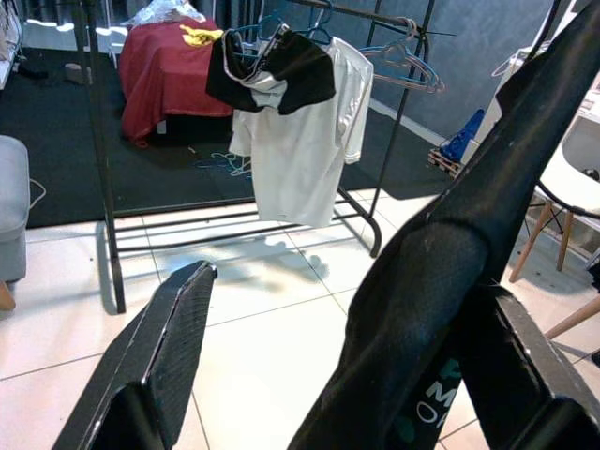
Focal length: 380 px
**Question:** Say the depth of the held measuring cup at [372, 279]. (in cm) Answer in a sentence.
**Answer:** I don't see any held measuring cup in this image.

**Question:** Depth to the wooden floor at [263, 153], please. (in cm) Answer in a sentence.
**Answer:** I can't tell, because I don't see any wooden floor.

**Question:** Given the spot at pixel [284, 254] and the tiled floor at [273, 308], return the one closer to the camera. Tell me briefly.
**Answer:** the tiled floor at [273, 308]

